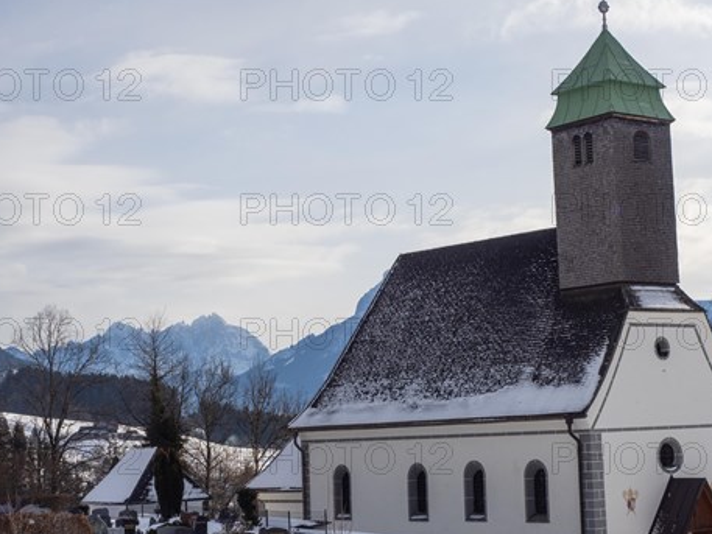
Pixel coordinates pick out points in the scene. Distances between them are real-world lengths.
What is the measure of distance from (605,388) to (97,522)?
50.6 feet

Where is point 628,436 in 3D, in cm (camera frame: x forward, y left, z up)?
(3330, -749, -466)

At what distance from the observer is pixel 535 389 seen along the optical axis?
3446 centimetres

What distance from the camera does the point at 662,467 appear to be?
3390cm

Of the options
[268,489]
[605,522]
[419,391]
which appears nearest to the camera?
[605,522]

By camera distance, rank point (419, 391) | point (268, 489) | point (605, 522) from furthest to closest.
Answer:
point (268, 489) → point (419, 391) → point (605, 522)

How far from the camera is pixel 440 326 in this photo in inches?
1556

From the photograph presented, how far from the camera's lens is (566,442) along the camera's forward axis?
33191 millimetres

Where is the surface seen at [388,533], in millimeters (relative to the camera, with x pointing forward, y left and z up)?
(37955, -1019, -8307)

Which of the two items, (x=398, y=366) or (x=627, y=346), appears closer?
(x=627, y=346)

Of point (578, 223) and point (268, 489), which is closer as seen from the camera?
point (578, 223)

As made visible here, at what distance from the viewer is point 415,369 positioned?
3897 centimetres

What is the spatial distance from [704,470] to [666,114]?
10583 millimetres

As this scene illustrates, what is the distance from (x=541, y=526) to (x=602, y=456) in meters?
2.77

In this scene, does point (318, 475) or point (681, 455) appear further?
point (318, 475)

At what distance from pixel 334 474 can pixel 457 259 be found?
325 inches

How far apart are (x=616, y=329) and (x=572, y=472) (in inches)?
163

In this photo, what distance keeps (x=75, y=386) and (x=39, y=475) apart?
18.4 feet

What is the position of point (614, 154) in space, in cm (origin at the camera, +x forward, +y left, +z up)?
(3542, -752, 326)

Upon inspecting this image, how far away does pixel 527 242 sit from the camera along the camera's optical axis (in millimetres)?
39220

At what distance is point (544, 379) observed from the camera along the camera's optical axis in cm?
3455

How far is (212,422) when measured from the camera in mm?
79943

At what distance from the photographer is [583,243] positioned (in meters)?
35.8
